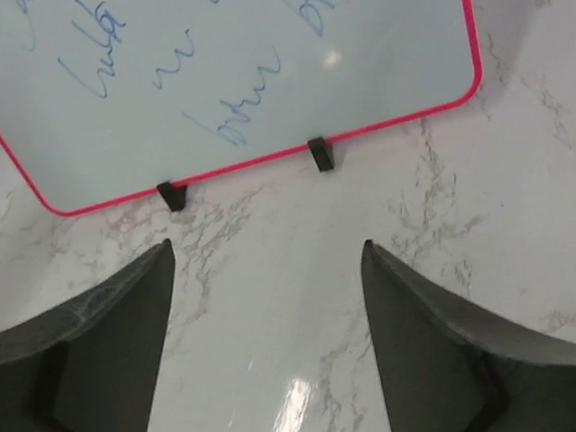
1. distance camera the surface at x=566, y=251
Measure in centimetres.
32.8 cm.
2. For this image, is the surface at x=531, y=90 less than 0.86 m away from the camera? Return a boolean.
True
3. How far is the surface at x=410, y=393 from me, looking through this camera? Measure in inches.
That's 4.0 in.
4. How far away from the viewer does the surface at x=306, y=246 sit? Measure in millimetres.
Around 394 mm.
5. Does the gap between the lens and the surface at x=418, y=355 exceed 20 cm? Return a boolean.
False
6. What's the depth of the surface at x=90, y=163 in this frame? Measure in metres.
Somewhere near 0.434 m.
